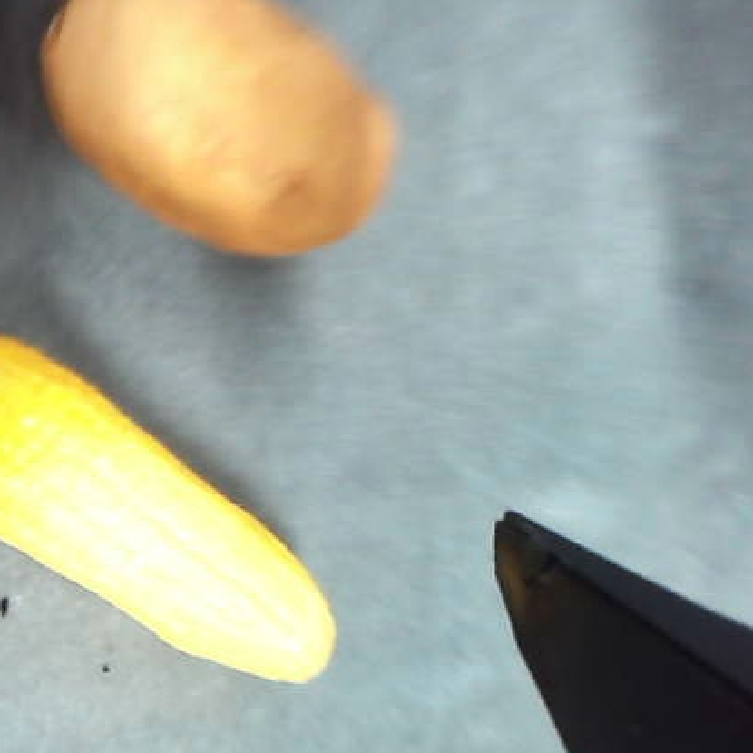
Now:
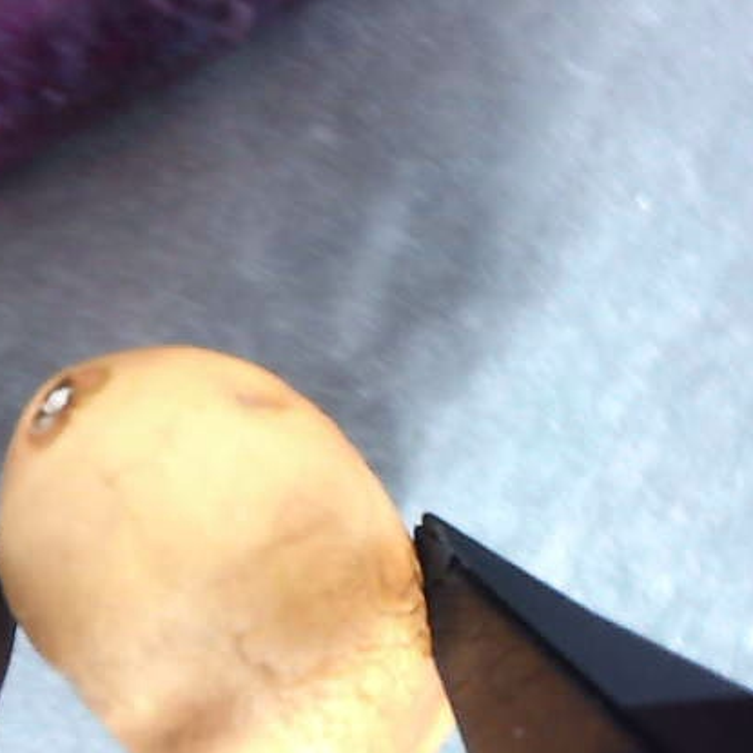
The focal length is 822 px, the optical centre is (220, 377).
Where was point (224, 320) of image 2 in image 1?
out of view
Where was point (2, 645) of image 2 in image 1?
on the gripper
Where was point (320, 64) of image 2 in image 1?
out of view
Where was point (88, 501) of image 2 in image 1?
[159, 11]
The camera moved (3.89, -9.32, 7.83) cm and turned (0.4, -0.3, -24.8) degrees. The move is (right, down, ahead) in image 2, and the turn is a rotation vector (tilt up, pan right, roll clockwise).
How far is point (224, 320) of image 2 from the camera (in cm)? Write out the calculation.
Match in image 1: out of view, so can't triangulate
Estimated depth ≈ 16.7 cm
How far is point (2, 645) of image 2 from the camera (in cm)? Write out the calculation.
Match in image 1: it moves with the camera, so can't triangulate
Estimated depth ≈ 11.8 cm
